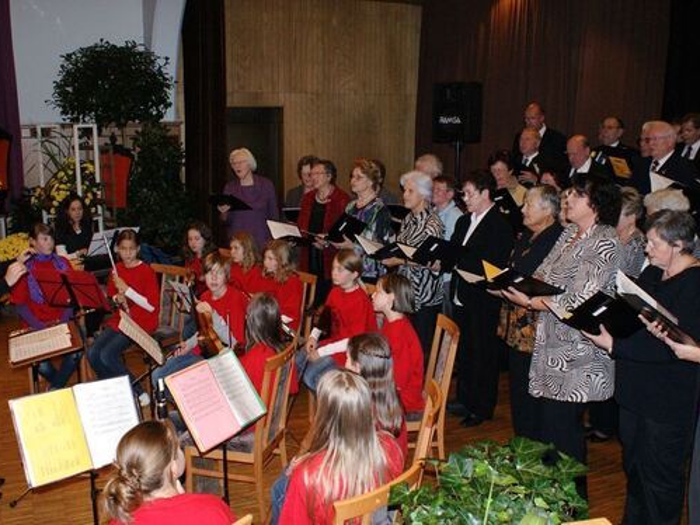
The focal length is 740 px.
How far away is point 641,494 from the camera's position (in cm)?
319

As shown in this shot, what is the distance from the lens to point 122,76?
23.0 ft

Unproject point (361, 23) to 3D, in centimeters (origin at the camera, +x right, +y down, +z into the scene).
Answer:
(16, -333, 1037)

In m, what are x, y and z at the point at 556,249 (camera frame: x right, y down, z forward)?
(0.97, -0.06, 3.52)

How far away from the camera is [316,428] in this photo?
7.72ft

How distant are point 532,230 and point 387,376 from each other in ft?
5.39

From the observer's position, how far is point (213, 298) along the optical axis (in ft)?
14.7

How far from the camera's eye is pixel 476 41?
1012 centimetres

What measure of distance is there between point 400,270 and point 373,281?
384mm

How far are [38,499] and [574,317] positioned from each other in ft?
9.16

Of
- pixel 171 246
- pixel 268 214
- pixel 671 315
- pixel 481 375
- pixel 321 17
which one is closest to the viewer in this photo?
pixel 671 315

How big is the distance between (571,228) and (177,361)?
234 cm

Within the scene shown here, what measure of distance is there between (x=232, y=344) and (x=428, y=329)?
55.0 inches

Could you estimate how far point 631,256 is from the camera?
3.63 meters

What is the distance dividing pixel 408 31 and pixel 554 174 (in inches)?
228

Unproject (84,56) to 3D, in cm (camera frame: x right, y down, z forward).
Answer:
(-252, -195, 703)

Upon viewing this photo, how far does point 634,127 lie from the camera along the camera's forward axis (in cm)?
848

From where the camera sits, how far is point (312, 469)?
2.28 meters

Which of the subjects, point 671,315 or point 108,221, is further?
point 108,221

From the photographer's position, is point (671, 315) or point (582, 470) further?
point (671, 315)

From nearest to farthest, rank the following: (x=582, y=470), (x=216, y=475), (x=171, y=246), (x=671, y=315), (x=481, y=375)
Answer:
1. (x=582, y=470)
2. (x=671, y=315)
3. (x=216, y=475)
4. (x=481, y=375)
5. (x=171, y=246)

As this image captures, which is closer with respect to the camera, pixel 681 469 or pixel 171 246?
pixel 681 469

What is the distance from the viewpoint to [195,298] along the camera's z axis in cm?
459
